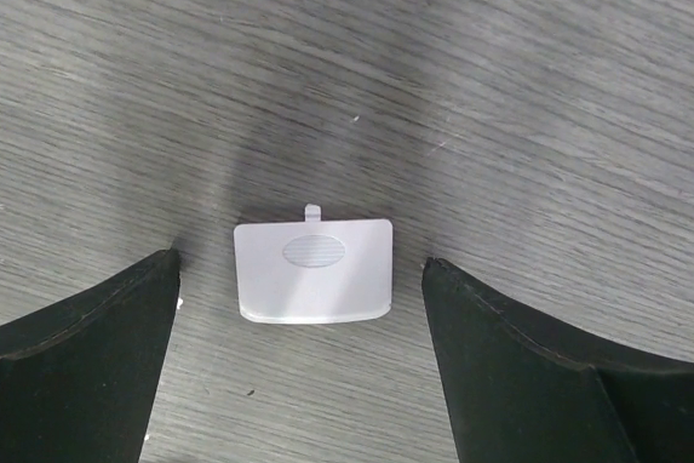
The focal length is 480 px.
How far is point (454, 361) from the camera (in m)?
0.117
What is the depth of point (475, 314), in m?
0.103
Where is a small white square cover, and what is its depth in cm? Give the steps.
Location: (313, 270)
Edge pixels: (236, 264), (391, 264)
Size in pixels = 391 - 236 = 155 px
Physical size ≈ 4.9 cm
Depth = focal length * physical size / size in pixels = 480 * 4.9 / 155 = 15.2 cm
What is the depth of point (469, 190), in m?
0.145
